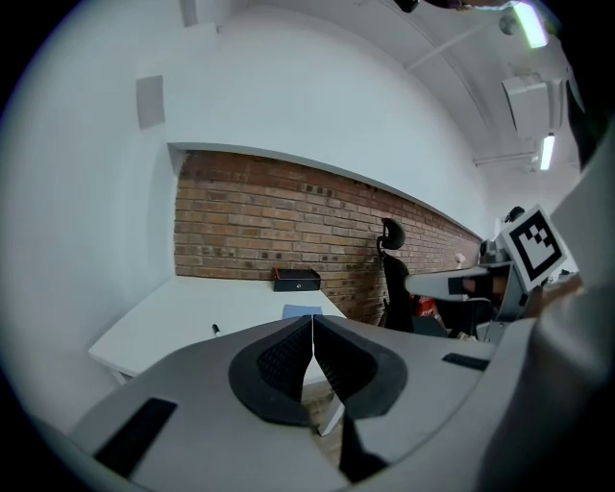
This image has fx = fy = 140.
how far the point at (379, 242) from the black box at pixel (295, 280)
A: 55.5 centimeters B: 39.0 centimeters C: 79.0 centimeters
A: 55.5 centimeters

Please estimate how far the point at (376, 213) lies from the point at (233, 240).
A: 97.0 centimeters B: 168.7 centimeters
A: 97.0 centimeters

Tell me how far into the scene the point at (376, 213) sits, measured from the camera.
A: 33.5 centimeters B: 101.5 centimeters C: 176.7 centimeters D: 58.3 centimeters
B: 101.5 centimeters

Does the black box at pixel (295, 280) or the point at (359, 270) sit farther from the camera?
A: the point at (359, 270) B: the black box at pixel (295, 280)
A: the point at (359, 270)

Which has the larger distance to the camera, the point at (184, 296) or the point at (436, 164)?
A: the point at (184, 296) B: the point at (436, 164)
B: the point at (436, 164)

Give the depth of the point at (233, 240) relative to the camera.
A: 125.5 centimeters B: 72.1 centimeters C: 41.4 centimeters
B: 72.1 centimeters

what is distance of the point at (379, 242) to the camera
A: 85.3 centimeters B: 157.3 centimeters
A: 85.3 centimeters

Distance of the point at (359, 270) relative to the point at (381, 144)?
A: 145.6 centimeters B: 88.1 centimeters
B: 88.1 centimeters

